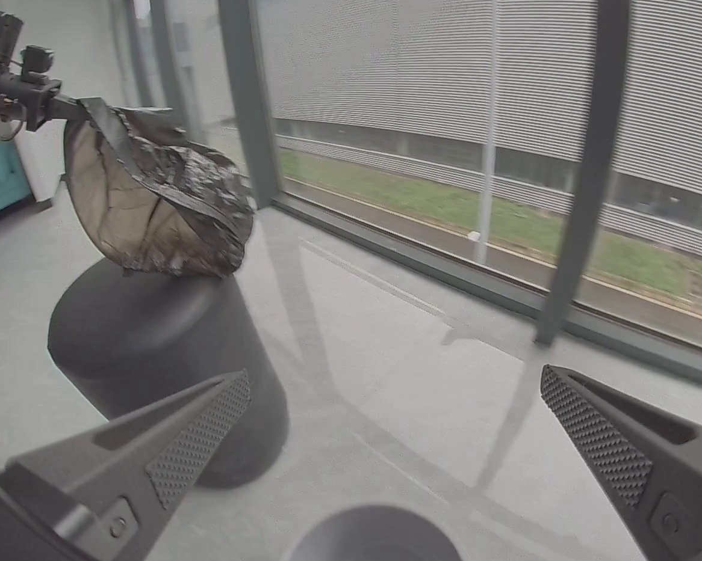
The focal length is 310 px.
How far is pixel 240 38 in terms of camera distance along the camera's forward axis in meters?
1.115

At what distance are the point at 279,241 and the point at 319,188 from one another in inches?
11.35

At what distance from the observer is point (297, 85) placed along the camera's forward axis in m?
1.067

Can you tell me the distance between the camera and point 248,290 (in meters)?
1.121

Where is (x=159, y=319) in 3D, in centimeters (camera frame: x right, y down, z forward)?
(-24.7, 5.8, 38.1)

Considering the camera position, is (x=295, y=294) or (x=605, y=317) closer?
(x=605, y=317)

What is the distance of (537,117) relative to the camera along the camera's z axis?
1.918 feet

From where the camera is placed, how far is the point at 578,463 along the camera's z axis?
20.68 inches

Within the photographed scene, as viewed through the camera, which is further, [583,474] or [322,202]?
[322,202]

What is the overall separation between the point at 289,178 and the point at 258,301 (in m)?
0.677

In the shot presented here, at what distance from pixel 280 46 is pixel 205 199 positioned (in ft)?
3.347

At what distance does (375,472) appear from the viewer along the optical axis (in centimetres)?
61.6

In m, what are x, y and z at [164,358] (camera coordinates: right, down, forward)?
(-0.232, 0.102, 0.366)

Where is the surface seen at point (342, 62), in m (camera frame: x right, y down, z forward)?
(-0.045, -0.708, 0.868)

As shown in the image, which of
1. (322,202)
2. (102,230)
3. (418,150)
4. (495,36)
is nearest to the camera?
(102,230)

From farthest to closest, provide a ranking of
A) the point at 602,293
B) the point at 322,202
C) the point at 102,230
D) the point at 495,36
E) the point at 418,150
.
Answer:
the point at 322,202 → the point at 418,150 → the point at 602,293 → the point at 495,36 → the point at 102,230

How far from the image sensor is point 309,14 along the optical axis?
0.832 meters

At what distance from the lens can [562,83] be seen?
1.638ft

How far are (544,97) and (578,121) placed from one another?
0.098 meters

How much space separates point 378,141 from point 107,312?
879mm

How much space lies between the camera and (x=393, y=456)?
638 mm

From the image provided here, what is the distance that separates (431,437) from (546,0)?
98.9 cm

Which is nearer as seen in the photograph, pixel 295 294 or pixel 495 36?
pixel 495 36
